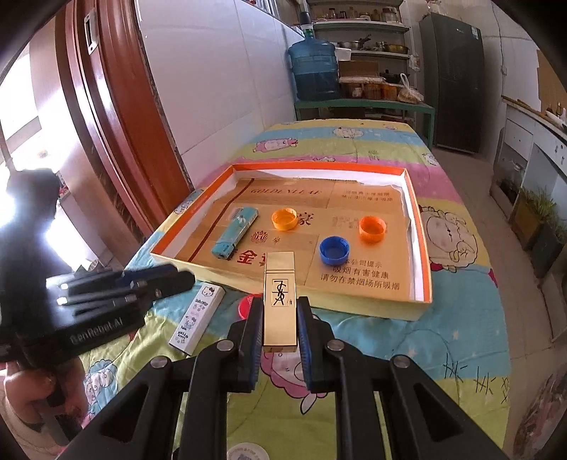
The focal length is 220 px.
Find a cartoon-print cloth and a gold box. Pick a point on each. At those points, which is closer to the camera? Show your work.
Cartoon-print cloth: at (439, 344), depth: about 13.5 cm
Gold box: at (280, 323), depth: about 10.6 cm
Depths: 10.6 < 13.5
Answer: gold box
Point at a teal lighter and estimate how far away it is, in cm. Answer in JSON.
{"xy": [225, 245], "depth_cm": 24.9}
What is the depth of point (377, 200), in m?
0.273
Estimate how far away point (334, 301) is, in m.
0.171
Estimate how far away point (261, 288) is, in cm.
19.3
